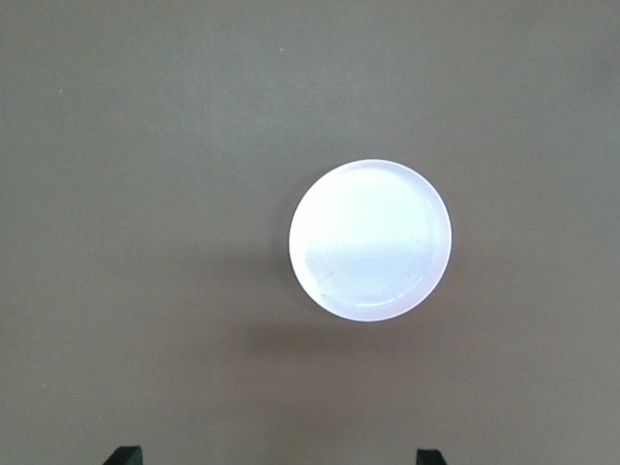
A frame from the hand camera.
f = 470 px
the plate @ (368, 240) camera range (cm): 54.6
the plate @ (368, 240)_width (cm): 18.6
